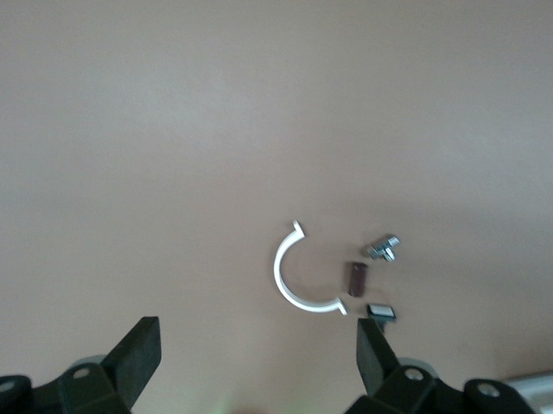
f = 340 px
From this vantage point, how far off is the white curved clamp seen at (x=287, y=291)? 643 millimetres
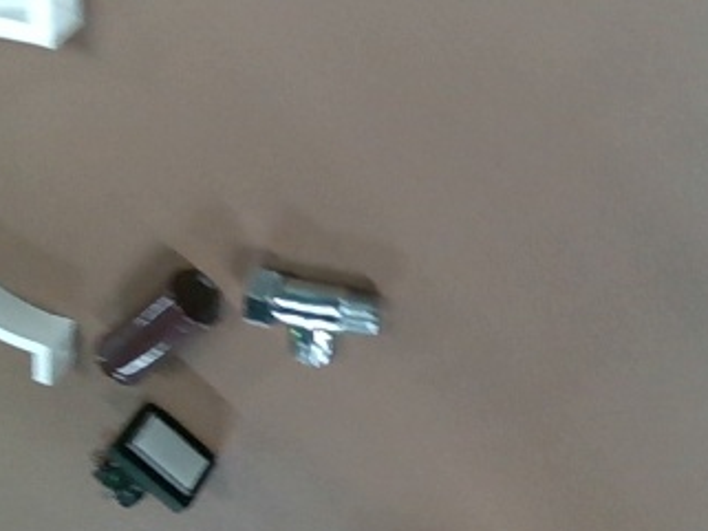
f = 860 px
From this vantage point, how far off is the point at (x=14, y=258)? 420 millimetres
